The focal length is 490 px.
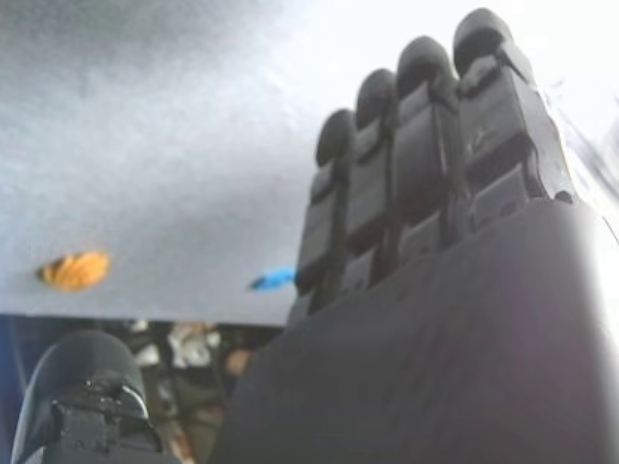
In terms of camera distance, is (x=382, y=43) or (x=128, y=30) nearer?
(x=128, y=30)

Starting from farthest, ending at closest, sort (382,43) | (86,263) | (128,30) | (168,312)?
(168,312)
(86,263)
(382,43)
(128,30)

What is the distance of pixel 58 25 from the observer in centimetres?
17.2

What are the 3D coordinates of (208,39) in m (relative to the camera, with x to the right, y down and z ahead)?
(-0.042, -0.081, 0.205)

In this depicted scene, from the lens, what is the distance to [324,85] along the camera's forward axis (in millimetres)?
269

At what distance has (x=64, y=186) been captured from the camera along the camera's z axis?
26.3 cm

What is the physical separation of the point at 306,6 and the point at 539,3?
0.549 feet

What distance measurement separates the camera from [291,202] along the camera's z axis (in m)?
0.41

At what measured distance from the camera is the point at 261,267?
1.859 feet

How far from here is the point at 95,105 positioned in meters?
0.21

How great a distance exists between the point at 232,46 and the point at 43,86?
0.08 metres

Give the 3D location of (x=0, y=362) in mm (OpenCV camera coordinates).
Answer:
(-361, 153, 604)

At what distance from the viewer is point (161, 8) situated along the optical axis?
0.18 m

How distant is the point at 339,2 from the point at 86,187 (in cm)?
16.4

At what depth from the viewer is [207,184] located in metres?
0.32

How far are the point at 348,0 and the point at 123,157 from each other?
138 mm

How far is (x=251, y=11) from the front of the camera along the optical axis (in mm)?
200

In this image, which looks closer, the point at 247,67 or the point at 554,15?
the point at 247,67

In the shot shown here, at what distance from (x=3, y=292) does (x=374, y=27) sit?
303 millimetres

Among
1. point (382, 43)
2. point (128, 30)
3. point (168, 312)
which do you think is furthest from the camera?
point (168, 312)

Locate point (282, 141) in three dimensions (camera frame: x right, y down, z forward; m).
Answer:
(-0.017, -0.058, 0.309)

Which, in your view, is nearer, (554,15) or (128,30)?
(128,30)

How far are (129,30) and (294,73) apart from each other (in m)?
0.09
